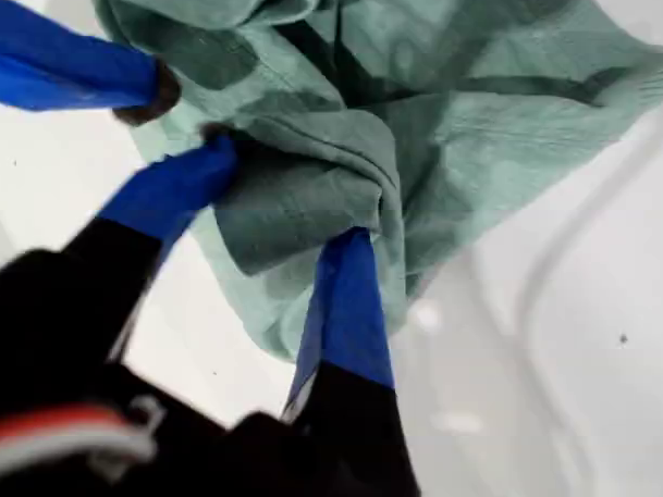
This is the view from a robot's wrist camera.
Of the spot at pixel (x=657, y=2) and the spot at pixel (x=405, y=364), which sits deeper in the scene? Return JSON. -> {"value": "spot at pixel (x=405, y=364)"}
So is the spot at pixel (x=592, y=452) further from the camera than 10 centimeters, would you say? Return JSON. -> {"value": true}
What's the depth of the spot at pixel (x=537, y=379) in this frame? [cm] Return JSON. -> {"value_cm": 22.1}
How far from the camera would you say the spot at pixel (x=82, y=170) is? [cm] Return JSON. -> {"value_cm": 30.0}
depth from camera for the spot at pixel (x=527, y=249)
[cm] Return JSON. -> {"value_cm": 20.7}
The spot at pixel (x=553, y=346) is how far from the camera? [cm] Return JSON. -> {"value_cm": 21.4}
